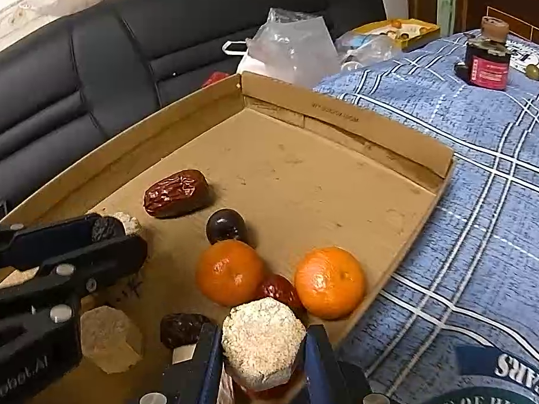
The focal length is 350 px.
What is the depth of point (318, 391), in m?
0.088
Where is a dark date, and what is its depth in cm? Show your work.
Position in the image: (182, 191)
Edges: (144, 208), (207, 183)
Span in pixels = √((207 - 144)² + (208 - 183)²) = 68 px
Actual span ≈ 4.4 cm
Depth = focal length × actual span / span in pixels = 350 × 4.4 / 68 = 22.6 cm
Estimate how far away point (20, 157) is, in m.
0.804
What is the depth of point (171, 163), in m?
0.274
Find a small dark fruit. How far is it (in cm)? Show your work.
Position in the image: (224, 225)
Edges: (205, 226), (245, 225)
Span in pixels = √((245 - 205)² + (226 - 225)²) = 40 px
Actual span ≈ 2.2 cm
Depth = focal length × actual span / span in pixels = 350 × 2.2 / 40 = 19.3 cm
